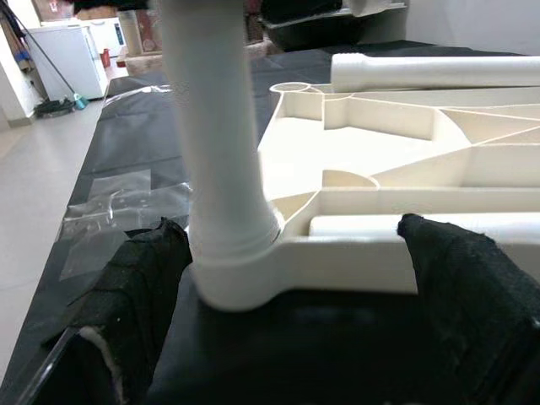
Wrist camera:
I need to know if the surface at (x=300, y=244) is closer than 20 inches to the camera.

Yes

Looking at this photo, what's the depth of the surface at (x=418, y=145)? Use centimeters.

About 28.9 centimeters

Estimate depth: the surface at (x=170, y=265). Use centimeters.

About 8.8 centimeters

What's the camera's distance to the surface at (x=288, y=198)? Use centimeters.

About 19.5 centimeters

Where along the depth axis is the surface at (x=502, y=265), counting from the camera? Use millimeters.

About 67 millimeters

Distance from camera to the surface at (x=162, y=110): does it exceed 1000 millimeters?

No

